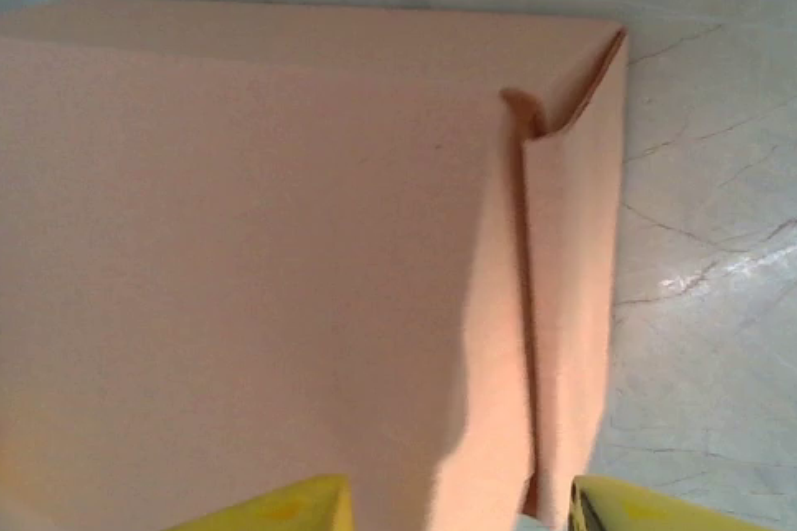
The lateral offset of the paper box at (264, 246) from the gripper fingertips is 3.3 cm to the left.
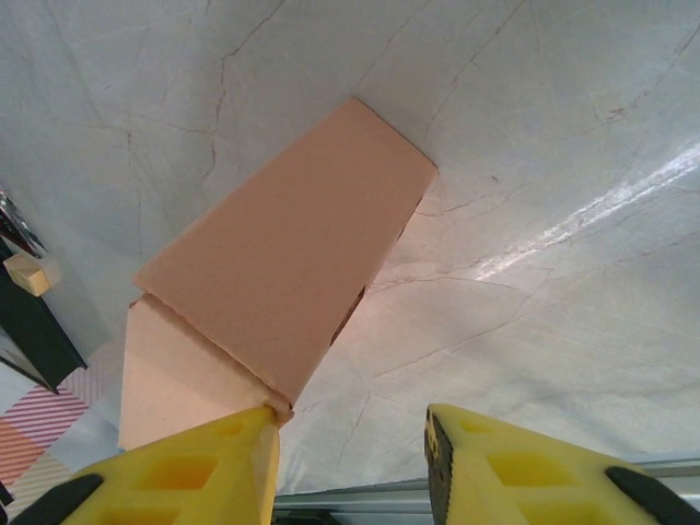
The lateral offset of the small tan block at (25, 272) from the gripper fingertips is 29.0 cm to the left.
